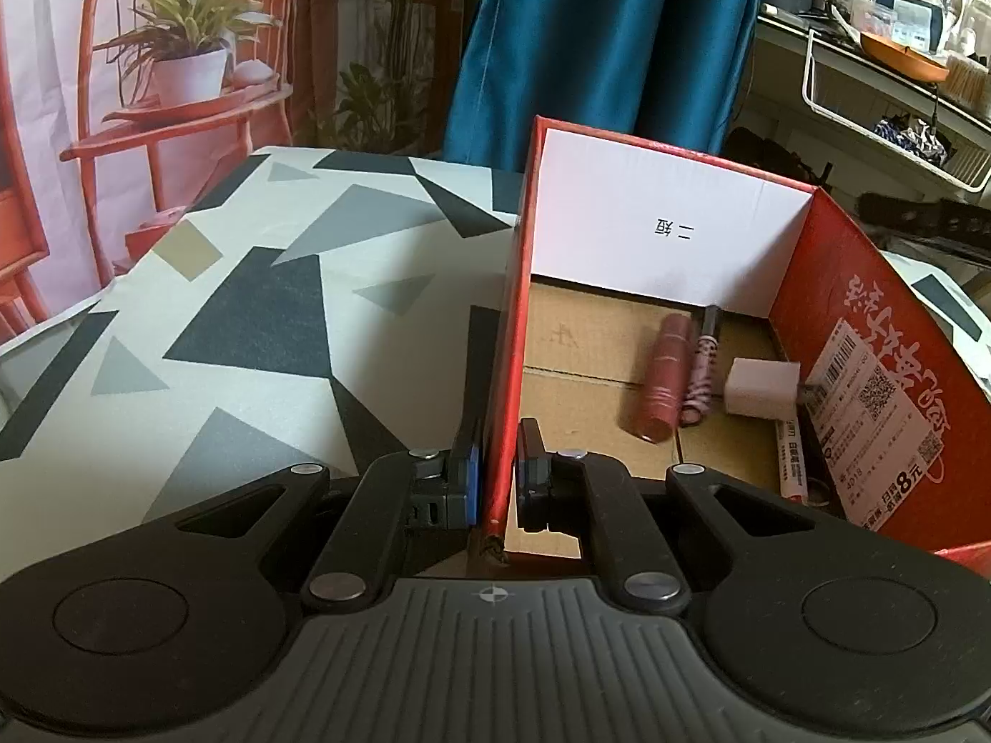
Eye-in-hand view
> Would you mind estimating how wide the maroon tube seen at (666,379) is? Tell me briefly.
Looks like 0.028 m.
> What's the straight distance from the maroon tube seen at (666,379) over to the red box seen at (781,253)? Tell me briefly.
I'd say 0.164 m.
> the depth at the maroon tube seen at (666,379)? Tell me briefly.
Roughly 0.314 m from the viewpoint.
